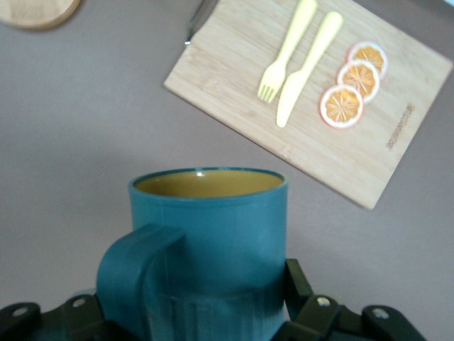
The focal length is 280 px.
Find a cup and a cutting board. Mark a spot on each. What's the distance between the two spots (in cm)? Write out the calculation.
Cup: pixel (196, 273), depth ≈ 9.9 cm
Cutting board: pixel (216, 74), depth ≈ 36.5 cm
Gap in the image plane ≈ 16.8 cm
Depth gap = 36.5 - 9.9 = 26.6 cm
Total distance = √(gap in the image plane² + depth gap²) = √(16.8² + 26.6²) = 31.5 cm
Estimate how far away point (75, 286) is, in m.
0.360
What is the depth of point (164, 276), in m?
0.101
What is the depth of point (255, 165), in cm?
38.1
